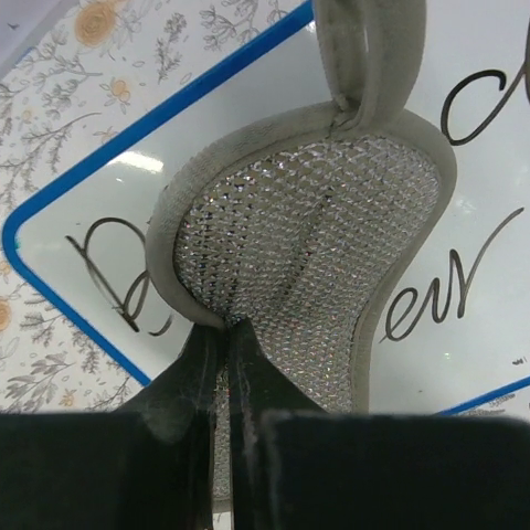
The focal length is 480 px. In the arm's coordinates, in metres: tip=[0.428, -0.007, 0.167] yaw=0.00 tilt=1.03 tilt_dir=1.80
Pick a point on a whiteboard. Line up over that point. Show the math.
Whiteboard: pixel (516, 188)
Going straight down, the gripper lands at: (322, 326)
Offset right in the image ≈ 0.093 m
Offset up in the image ≈ 0.050 m
Image right, in the arm's axes = (cos(yaw), sin(yaw)) = (cos(0.00), sin(0.00)) = (1.000, 0.000)
Image up, in the arm's axes = (-sin(yaw), cos(yaw)) = (0.000, 1.000)
Move = offset right × image right + offset up × image up = 0.093 × (1.000, 0.000) + 0.050 × (0.000, 1.000) = (0.093, 0.050) m
New position = tip + move = (0.428, -0.007) + (0.093, 0.050) = (0.521, 0.043) m
Distance to move = √(0.093² + 0.050²) = 0.106 m
Already lined up (within 0.02 m)? 0.106 ≥ 0.02, so no
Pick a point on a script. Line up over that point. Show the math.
Script: pixel (459, 289)
Going straight down, the gripper lands at: (322, 326)
Offset right in the image ≈ 0.074 m
Offset up in the image ≈ 0.015 m
Image right, in the arm's axes = (cos(yaw), sin(yaw)) = (cos(0.00), sin(0.00)) = (1.000, 0.000)
Image up, in the arm's axes = (-sin(yaw), cos(yaw)) = (0.000, 1.000)
Move = offset right × image right + offset up × image up = 0.074 × (1.000, 0.000) + 0.015 × (0.000, 1.000) = (0.074, 0.015) m
New position = tip + move = (0.428, -0.007) + (0.074, 0.015) = (0.502, 0.008) m
Distance to move = √(0.074² + 0.015²) = 0.076 m
Already lined up (within 0.02 m)? 0.076 ≥ 0.02, so no
